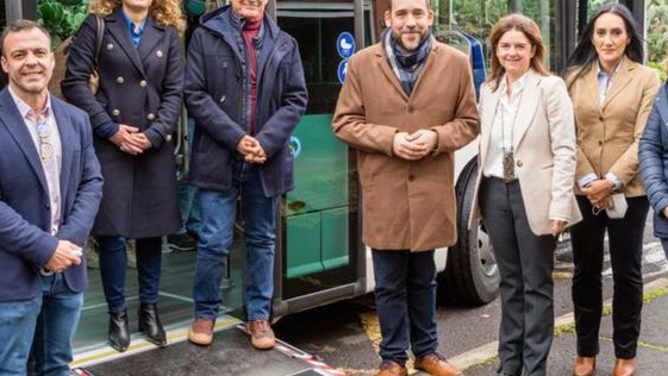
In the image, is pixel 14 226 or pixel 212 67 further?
pixel 212 67

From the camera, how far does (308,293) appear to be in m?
5.30

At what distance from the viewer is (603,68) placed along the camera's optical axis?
4645mm

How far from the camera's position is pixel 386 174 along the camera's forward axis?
15.1 ft

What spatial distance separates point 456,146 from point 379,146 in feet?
1.32

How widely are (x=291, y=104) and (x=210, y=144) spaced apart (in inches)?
18.6

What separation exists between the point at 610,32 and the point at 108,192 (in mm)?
2598

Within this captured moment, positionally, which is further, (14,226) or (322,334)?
(322,334)

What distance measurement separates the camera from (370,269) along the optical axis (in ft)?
18.4

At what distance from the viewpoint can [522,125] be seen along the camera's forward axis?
4429 millimetres

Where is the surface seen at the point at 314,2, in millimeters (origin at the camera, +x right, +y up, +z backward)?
(-108, 1053, -5140)

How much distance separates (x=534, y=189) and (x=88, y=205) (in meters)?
2.09

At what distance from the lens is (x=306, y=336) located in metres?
5.87

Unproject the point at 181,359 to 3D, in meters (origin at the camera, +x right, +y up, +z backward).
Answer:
(-0.75, -0.85, -4.55)

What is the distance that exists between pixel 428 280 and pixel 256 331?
934mm

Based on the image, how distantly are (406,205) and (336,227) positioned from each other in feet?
3.04

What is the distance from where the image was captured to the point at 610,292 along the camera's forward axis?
669cm

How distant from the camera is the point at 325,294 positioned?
5374 mm

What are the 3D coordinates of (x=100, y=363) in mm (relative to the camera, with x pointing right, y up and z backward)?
(-1105, -833, -4407)

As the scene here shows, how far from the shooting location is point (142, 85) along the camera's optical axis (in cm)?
442

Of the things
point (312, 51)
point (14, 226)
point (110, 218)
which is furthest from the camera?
point (312, 51)

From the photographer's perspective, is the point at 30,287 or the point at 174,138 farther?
the point at 174,138

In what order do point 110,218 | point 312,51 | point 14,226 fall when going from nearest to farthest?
point 14,226 < point 110,218 < point 312,51
